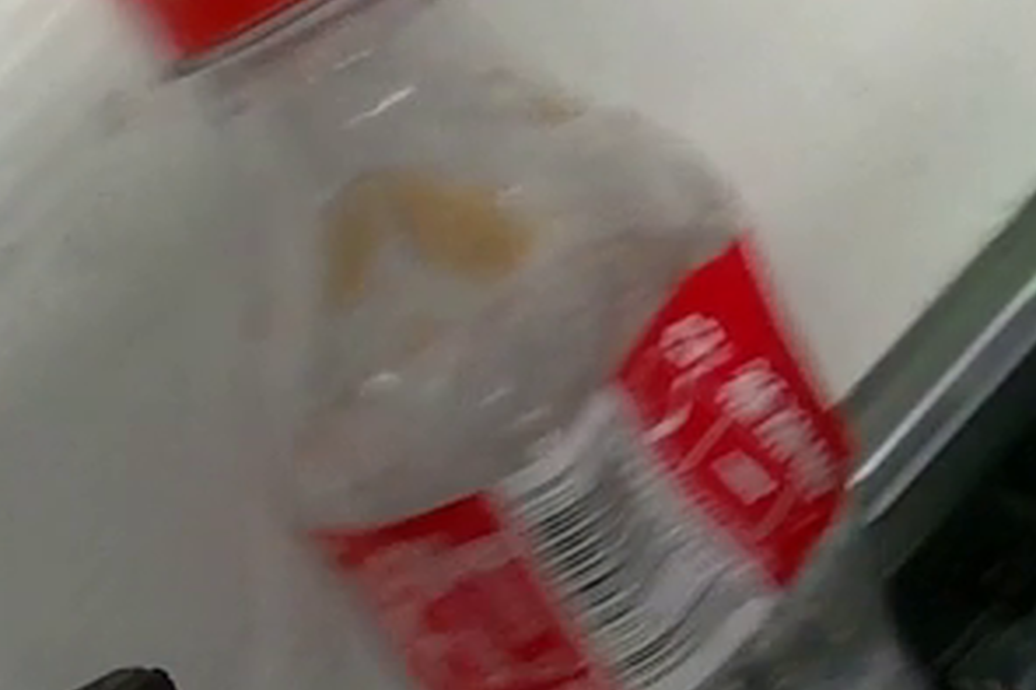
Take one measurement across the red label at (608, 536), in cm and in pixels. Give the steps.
Real size: about 5.5 cm
Endpoints: (411, 673), (818, 393)
Size in the image = sqrt((818 - 411)^2 + (673 - 393)^2) = 494 px
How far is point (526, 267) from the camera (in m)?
0.139
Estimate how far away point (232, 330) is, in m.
0.168
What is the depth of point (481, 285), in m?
0.142
